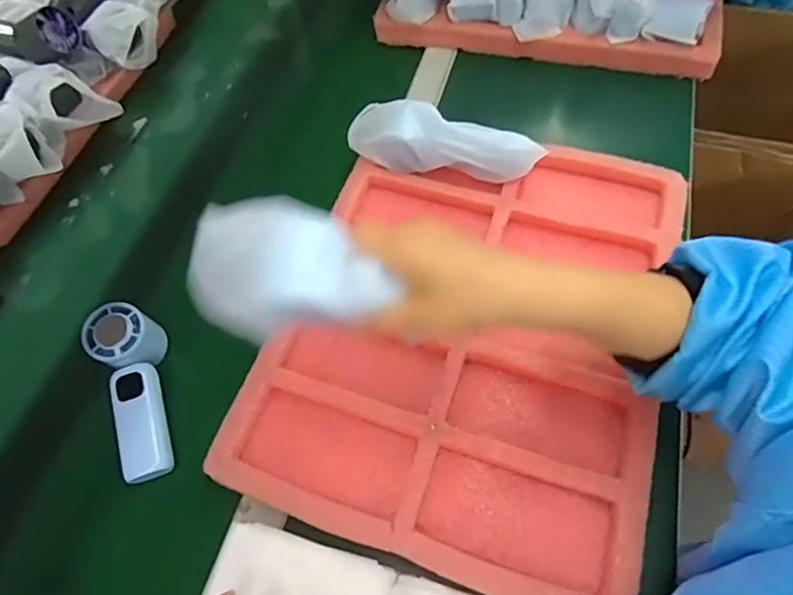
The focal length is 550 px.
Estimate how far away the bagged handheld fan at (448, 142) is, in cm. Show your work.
Opposite edges: (355, 117), (526, 174)
True size ≈ 18.8 cm
Apparent size = √((526 − 355)² + (174 − 117)²) = 180 px
Distance from the camera = focal length × true size ÷ apparent size = 550 × 18.8 ÷ 180 = 57.4 cm
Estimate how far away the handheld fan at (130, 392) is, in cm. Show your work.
Opposite edges: (113, 302), (165, 474)
True size ≈ 16.1 cm
Apparent size = √((165 − 113)² + (474 − 302)²) = 180 px
Distance from the camera = focal length × true size ÷ apparent size = 550 × 16.1 ÷ 180 = 49.2 cm
